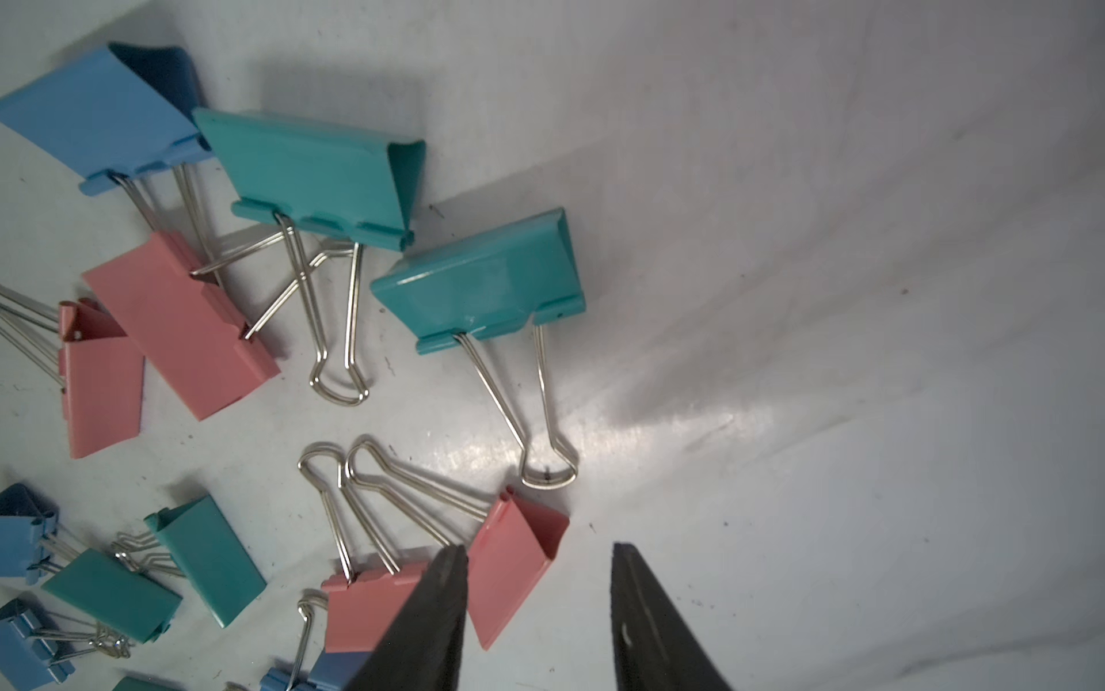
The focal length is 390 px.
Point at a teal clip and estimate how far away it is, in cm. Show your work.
Position in the image: (193, 531)
Edges: (176, 508), (247, 605)
Size in the image = √((247 − 176)² + (605 − 508)²) = 120 px
True size ≈ 5.0 cm
Distance from the camera = focal length × true size ÷ size in the image = 390 × 5.0 ÷ 120 = 16.2 cm
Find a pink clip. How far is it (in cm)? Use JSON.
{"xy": [178, 315], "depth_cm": 12.1}
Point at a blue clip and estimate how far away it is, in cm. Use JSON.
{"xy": [105, 113], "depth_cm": 10.4}
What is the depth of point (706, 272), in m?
0.10
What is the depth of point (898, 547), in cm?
11.3
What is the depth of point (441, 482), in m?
0.14
